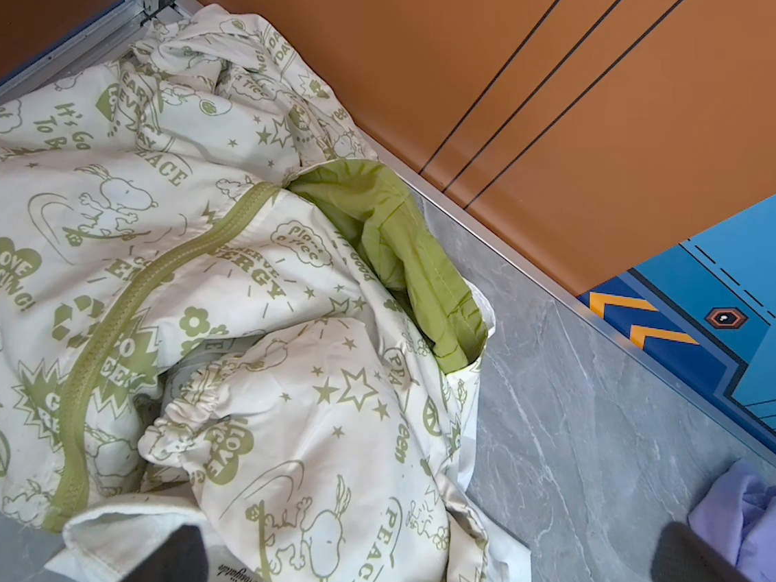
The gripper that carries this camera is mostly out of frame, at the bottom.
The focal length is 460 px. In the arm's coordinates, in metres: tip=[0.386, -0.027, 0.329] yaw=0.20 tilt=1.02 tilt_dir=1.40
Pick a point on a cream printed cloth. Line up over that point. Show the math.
Cream printed cloth: at (101, 236)
Where the gripper would land: (247, 541)
Offset right in the picture ~ -0.109 m
Offset up in the picture ~ 0.170 m
Picture right, in the arm's axes = (cos(yaw), sin(yaw)) = (cos(0.20), sin(0.20)) = (0.980, 0.199)
Picture up, in the arm's axes = (-sin(yaw), cos(yaw)) = (-0.199, 0.980)
Move = offset right * picture right + offset up * picture up = -0.109 * (0.980, 0.199) + 0.170 * (-0.199, 0.980) = (-0.141, 0.145) m
Goal = tip + move = (0.386, -0.027) + (-0.141, 0.145) = (0.245, 0.118) m
Distance to move = sqrt((-0.141)**2 + 0.145**2) = 0.202 m
Already lined up (within 0.02 m)? 0.202 >= 0.02, so no
